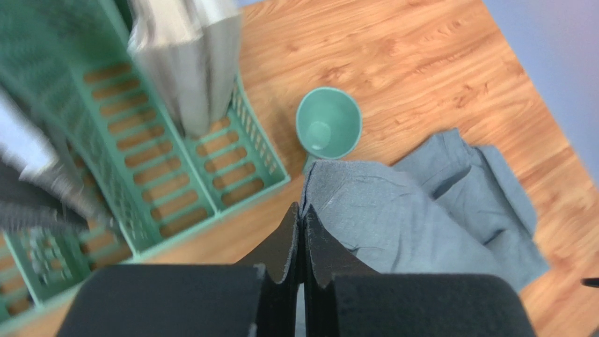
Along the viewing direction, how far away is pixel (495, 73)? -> about 54.2cm
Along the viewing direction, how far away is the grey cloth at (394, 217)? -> about 41.8cm
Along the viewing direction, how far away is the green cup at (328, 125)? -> about 43.4cm
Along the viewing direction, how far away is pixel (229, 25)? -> about 22.8cm
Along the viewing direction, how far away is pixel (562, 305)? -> about 47.7cm
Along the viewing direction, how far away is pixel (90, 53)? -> about 36.4cm
